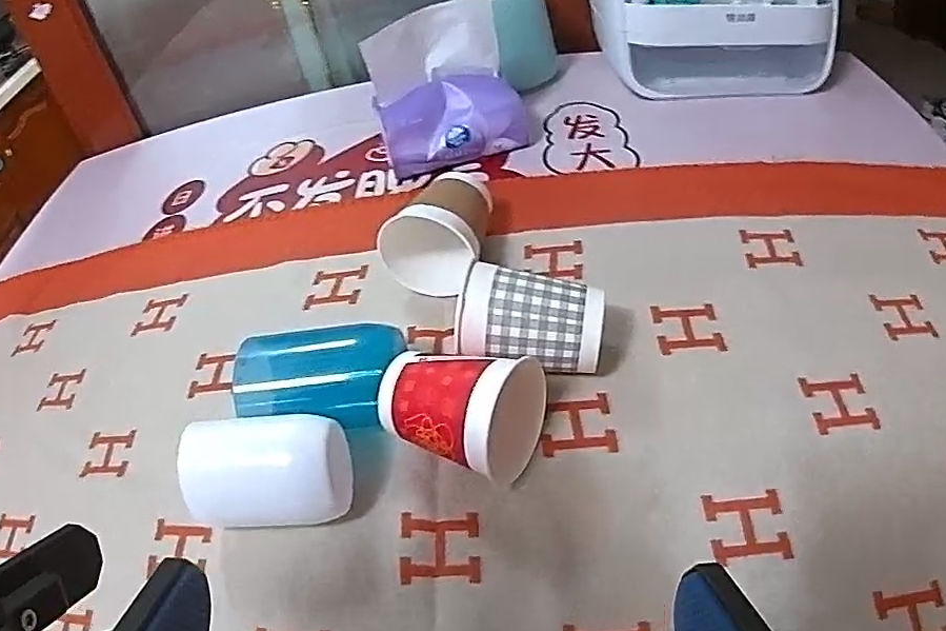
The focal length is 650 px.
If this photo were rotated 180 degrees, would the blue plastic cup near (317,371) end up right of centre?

yes

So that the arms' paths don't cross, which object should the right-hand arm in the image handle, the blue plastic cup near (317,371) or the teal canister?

the teal canister

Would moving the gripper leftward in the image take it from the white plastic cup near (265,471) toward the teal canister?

no

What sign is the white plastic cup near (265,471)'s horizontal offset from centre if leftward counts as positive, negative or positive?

positive

